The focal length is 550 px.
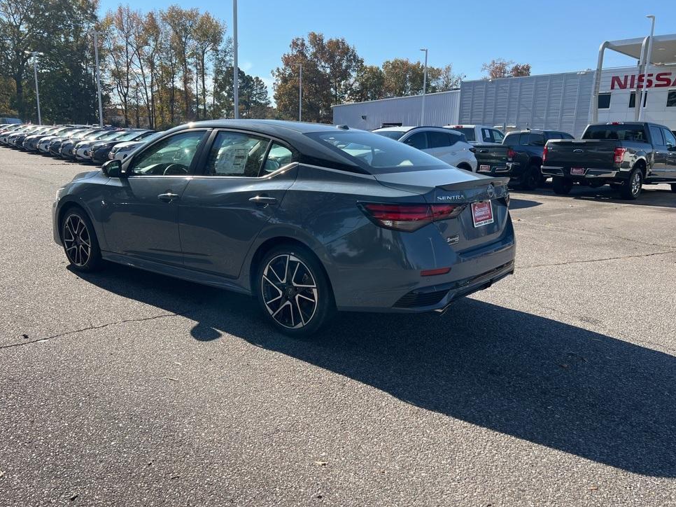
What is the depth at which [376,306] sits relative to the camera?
12.5 ft

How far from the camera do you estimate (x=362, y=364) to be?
3865 millimetres

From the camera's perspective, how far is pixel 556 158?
49.1 ft

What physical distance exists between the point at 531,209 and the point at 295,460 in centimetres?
1120

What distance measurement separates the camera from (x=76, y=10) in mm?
72104

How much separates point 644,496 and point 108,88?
82.2 metres

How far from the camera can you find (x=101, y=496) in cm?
244

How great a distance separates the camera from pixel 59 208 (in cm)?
595

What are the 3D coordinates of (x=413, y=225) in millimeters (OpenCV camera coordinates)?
(503, -183, 3660)

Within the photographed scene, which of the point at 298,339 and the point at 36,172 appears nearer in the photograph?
the point at 298,339

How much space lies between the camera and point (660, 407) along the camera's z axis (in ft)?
10.9

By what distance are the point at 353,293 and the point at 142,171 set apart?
2.67m

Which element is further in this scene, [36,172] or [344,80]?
[344,80]

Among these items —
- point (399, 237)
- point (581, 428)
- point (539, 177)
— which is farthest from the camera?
point (539, 177)

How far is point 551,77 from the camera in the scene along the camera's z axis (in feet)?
106

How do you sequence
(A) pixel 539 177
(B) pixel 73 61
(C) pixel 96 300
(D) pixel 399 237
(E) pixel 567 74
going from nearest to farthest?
(D) pixel 399 237 < (C) pixel 96 300 < (A) pixel 539 177 < (E) pixel 567 74 < (B) pixel 73 61

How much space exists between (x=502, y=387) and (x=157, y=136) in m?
3.86

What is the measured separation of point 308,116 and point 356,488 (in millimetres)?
72127

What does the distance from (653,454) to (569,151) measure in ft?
43.4

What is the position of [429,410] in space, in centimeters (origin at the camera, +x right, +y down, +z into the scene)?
(54, 92, 325)

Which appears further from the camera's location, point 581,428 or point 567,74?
point 567,74

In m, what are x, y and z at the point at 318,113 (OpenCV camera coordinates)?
(-2.57, -18.66, 73.20)

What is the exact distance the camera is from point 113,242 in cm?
545
